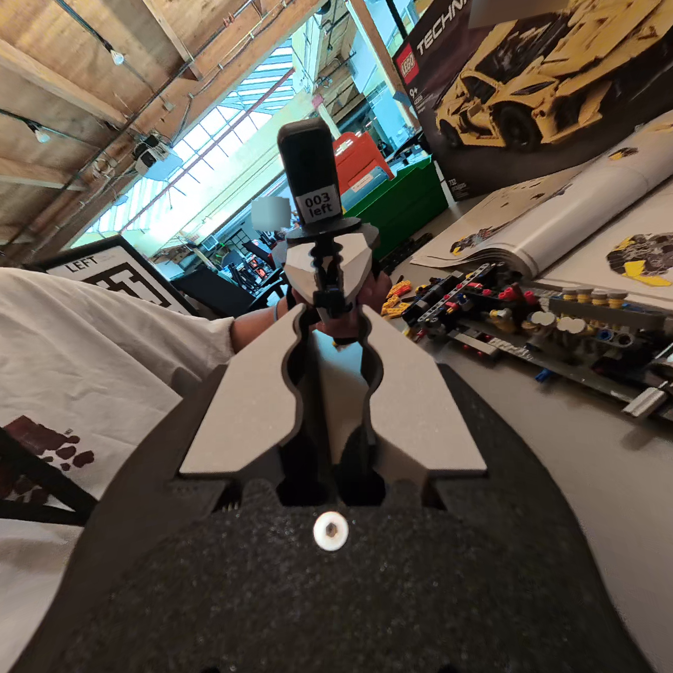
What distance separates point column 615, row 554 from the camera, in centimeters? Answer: 10.8 centimeters.
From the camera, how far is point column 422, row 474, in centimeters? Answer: 6.3 centimeters.
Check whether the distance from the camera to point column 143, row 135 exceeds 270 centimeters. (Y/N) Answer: Y.
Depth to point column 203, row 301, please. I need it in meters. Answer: 1.360 meters.
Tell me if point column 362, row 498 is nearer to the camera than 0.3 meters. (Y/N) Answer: Y.
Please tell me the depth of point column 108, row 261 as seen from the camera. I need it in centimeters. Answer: 71.5 centimeters.
